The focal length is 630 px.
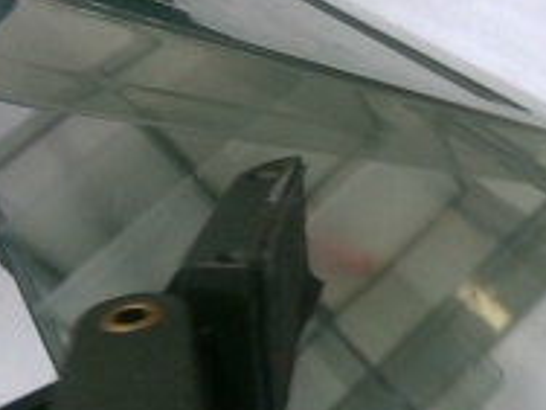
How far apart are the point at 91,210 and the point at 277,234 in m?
0.182

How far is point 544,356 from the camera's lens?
16.5cm

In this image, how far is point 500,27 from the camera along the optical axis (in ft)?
0.812

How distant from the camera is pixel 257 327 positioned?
3.03 inches

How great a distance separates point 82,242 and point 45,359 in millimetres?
46

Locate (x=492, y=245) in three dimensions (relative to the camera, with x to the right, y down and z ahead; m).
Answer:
(0.069, 0.013, 0.191)

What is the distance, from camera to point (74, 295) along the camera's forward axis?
0.210 meters

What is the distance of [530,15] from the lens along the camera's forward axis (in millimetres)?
243

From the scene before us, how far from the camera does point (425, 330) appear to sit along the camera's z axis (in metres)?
0.143

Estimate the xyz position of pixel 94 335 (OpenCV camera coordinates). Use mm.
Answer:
(-19, 14, 73)

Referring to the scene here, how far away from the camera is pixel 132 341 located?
0.071 metres

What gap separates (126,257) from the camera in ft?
0.703

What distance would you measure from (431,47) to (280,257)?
20.0 cm

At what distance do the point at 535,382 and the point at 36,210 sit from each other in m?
0.181

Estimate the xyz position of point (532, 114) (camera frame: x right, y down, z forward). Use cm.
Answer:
(9.3, -3.2, 21.4)

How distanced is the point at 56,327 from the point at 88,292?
0.045ft

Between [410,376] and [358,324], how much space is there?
0.182 ft

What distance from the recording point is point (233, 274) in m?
0.076
